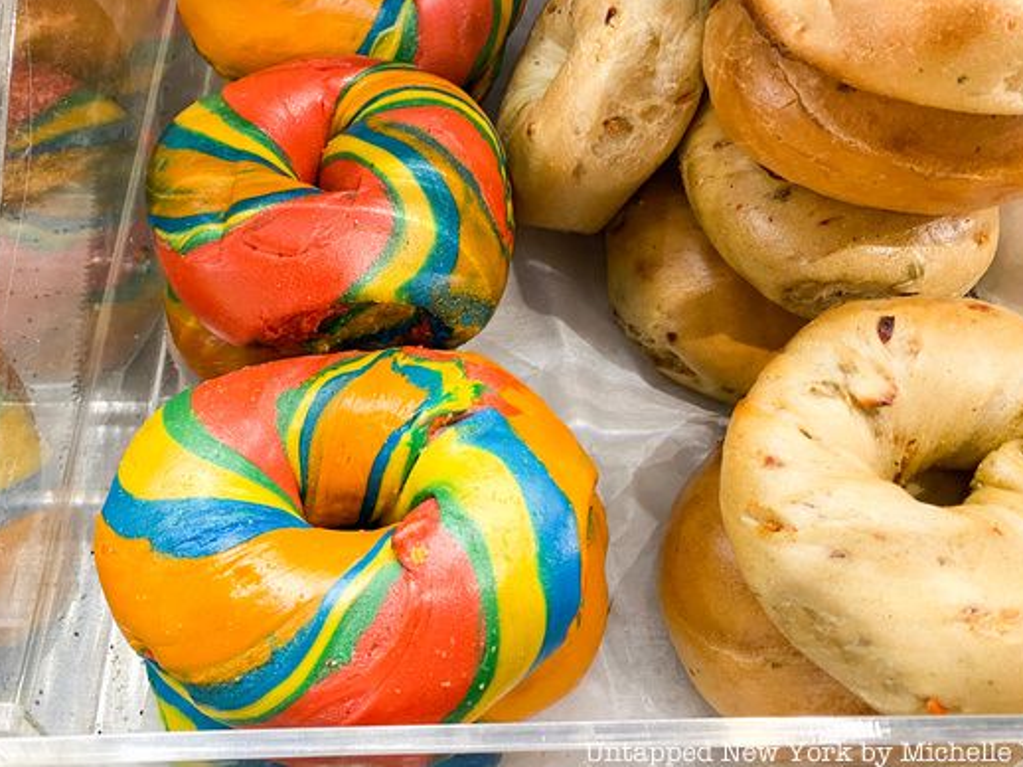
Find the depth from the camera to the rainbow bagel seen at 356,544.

51.7 centimetres

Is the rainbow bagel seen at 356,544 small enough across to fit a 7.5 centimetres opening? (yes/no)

No

